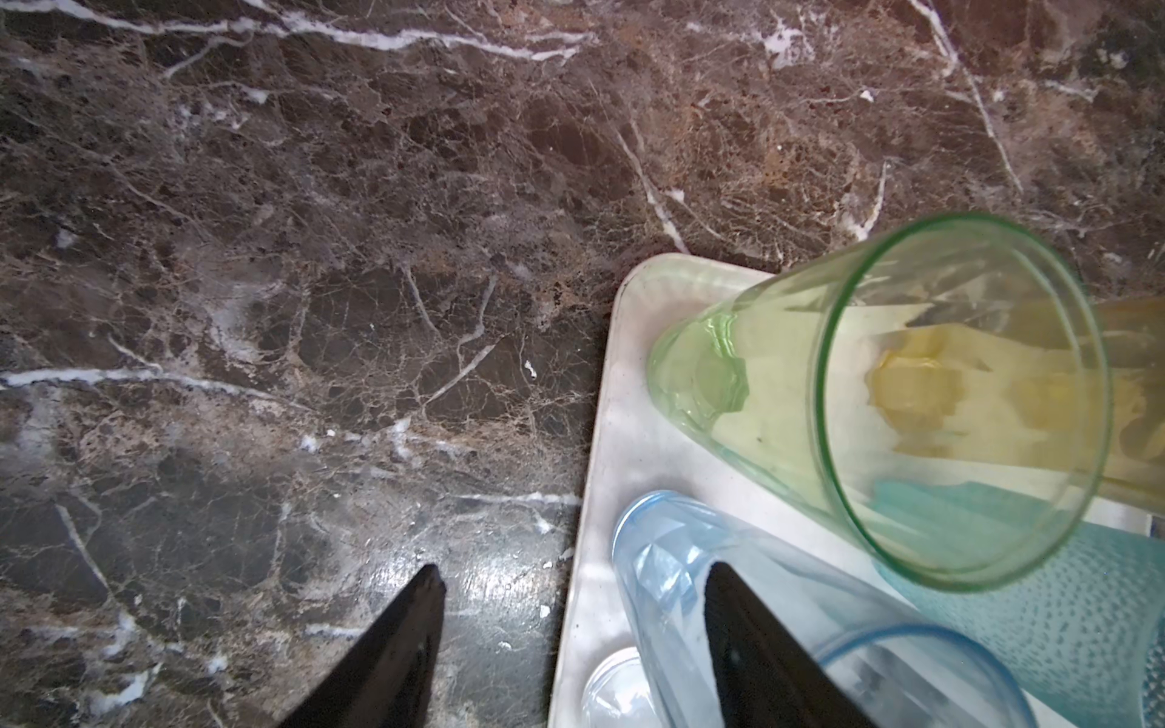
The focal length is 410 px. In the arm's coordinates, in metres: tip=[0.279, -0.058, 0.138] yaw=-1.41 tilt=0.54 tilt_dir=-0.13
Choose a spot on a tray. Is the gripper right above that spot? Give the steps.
Tray: pixel (645, 458)
Spot straight below the gripper: (527, 464)
Error right in the image ≈ 0.065 m
Error up in the image ≈ 0.002 m
Image right, in the arm's axes = (cos(yaw), sin(yaw)) = (cos(-1.41), sin(-1.41)) = (0.160, -0.987)
Image up, in the arm's axes = (-sin(yaw), cos(yaw)) = (0.987, 0.160)
Move = error right · image right + error up · image up = 0.065 · (0.160, -0.987) + 0.002 · (0.987, 0.160) = (0.012, -0.064) m
New position = tip + move = (0.279, -0.058) + (0.012, -0.064) = (0.291, -0.122) m
Length of the move = √(0.012² + (-0.064)²) = 0.065 m
Lined up (within 0.02 m)? 0.065 ≥ 0.02, so no
